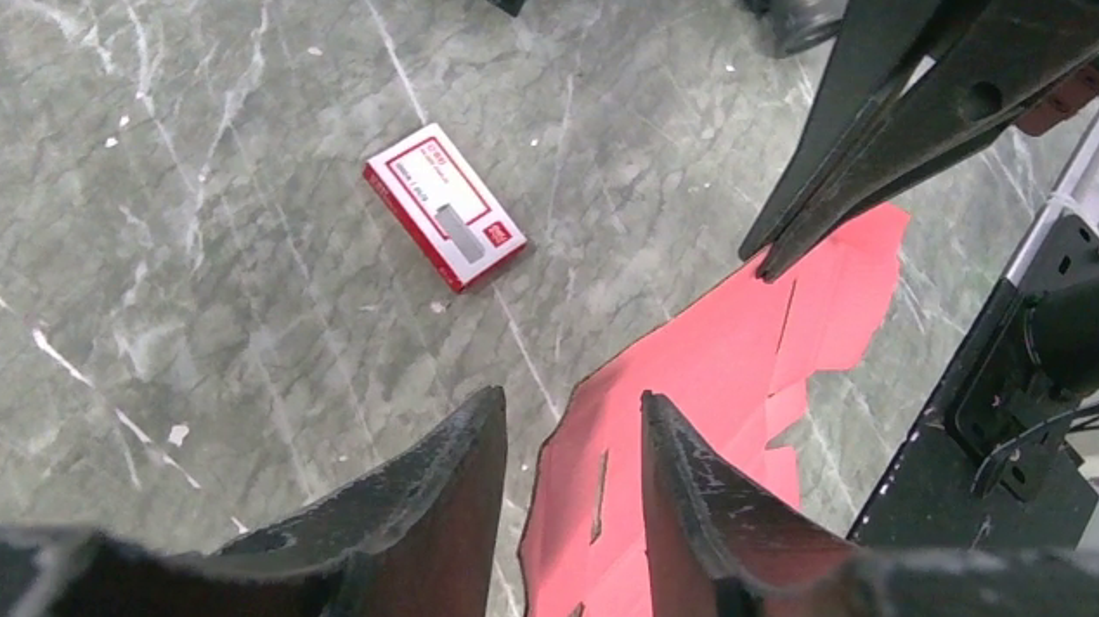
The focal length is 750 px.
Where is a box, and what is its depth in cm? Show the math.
Pixel: (468, 238)
Edge pixels: (396, 144), (493, 268)
Span in the image = sqrt((493 - 396)**2 + (268 - 144)**2) = 157 px
Physical span ~ 6.9 cm
Depth = focal length * physical span / span in the image = 750 * 6.9 / 157 = 33.0 cm
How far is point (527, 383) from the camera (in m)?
0.337
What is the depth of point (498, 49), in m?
0.376
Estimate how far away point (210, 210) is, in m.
0.306
